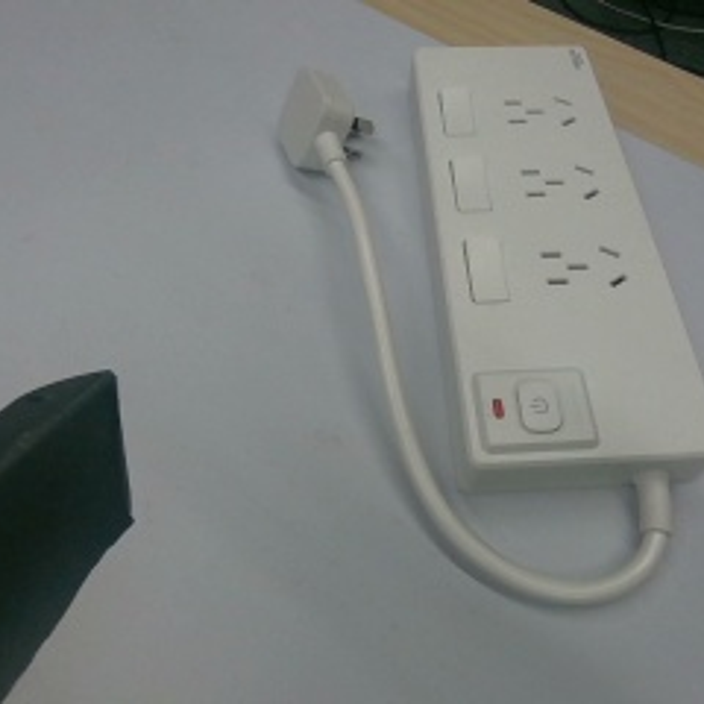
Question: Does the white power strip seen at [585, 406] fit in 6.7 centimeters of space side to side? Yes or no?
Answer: No

